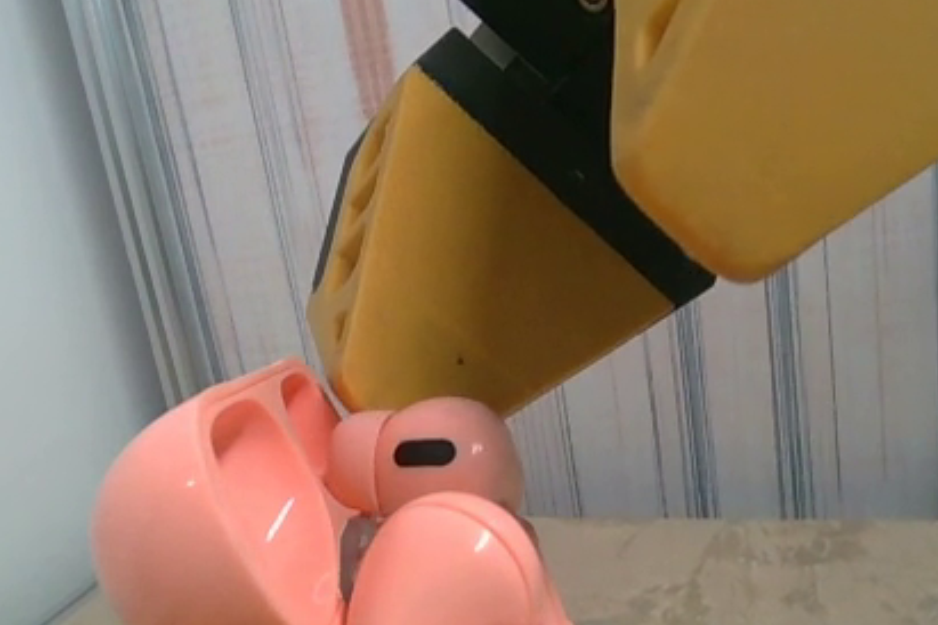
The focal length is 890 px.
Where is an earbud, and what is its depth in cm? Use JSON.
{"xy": [443, 614], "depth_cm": 6.4}
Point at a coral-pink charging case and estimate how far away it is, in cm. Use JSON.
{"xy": [215, 530], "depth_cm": 6.0}
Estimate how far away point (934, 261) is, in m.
0.626
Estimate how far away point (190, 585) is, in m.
0.061
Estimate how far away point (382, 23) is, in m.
0.718
